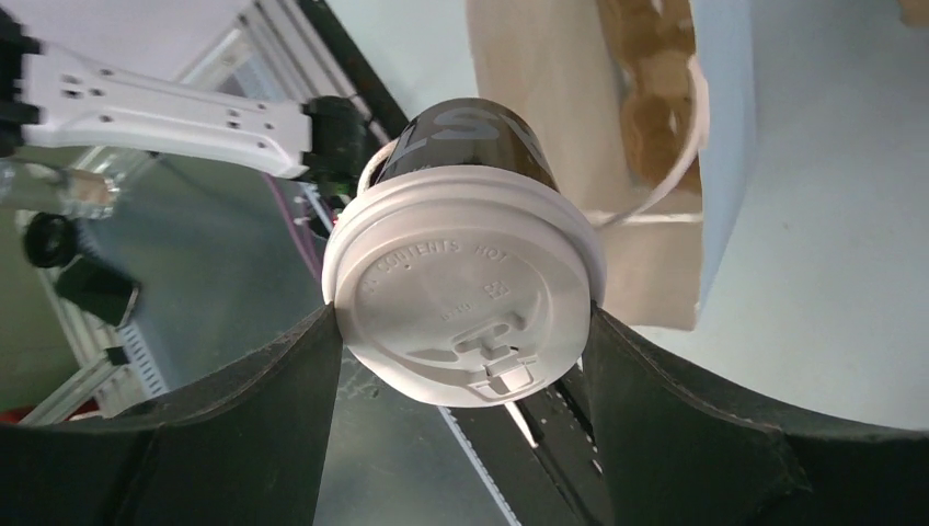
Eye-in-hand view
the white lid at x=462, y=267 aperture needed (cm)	8.3
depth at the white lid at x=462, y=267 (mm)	129
